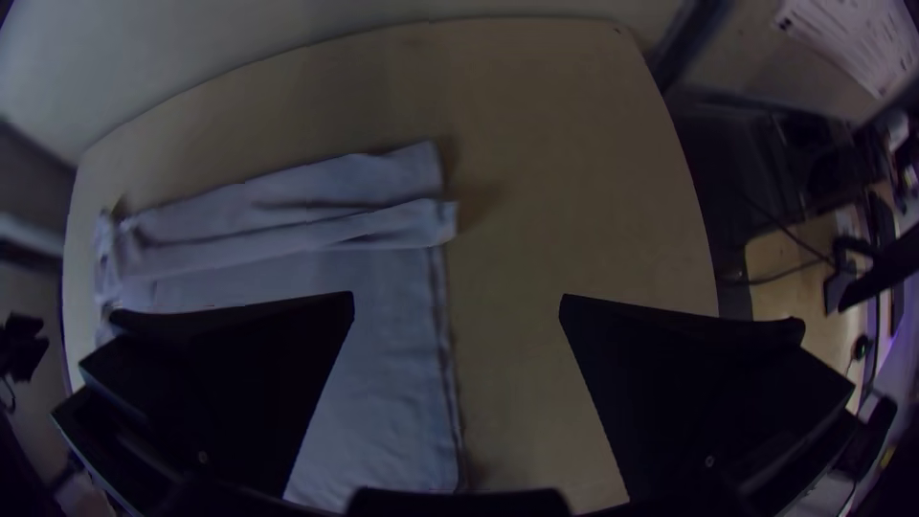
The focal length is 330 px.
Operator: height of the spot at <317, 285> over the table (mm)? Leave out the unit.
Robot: 0
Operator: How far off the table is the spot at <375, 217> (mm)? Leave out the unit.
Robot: 19
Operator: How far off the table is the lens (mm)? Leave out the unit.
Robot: 303
